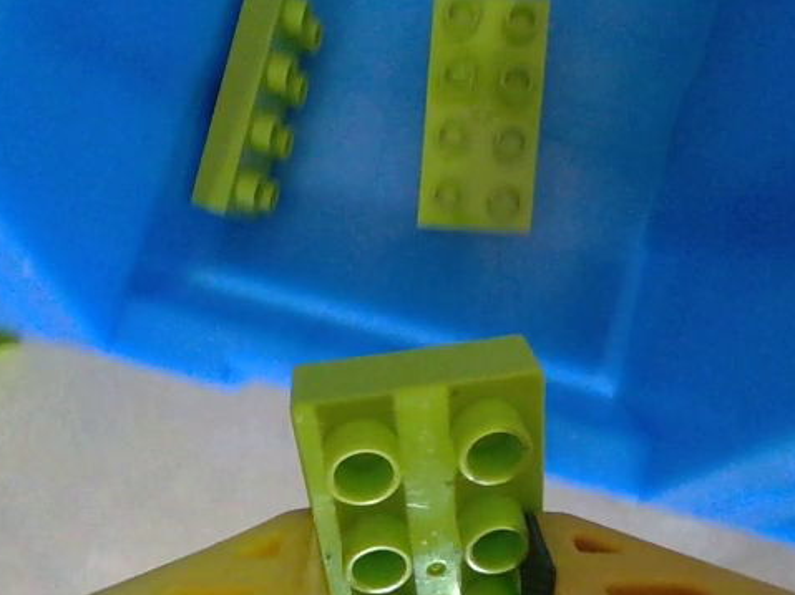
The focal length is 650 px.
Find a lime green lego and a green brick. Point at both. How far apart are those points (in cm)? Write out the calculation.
Lime green lego: at (420, 443), depth ≈ 8.0 cm
Green brick: at (266, 83), depth ≈ 17.1 cm
Gap in the image plane ≈ 8.5 cm
Depth gap = 17.1 - 8.0 = 9.1 cm
Total distance = sqrt(gap in the image plane^2 + depth gap^2) = sqrt(8.5^2 + 9.1^2) = 12.5 cm
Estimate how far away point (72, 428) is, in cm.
20.9
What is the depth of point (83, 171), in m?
0.124
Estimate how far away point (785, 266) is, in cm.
12.6
